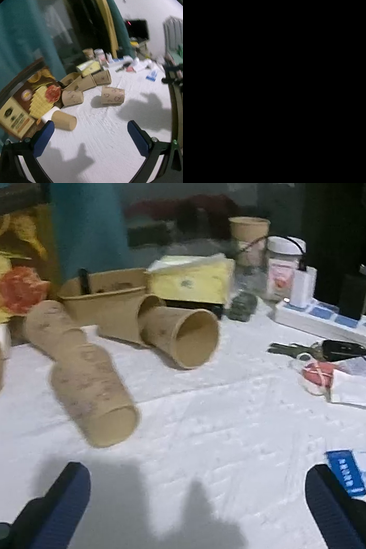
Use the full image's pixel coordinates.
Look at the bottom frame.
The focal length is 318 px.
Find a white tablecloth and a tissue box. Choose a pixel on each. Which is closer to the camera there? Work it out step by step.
White tablecloth: at (217, 426), depth ≈ 31.3 cm
Tissue box: at (191, 279), depth ≈ 45.7 cm
Comparison: 31.3 < 45.7
Answer: white tablecloth
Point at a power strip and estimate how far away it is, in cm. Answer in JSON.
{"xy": [336, 323], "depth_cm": 42.7}
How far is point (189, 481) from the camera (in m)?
0.262
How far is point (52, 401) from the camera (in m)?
0.353
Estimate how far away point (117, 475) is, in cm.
26.7
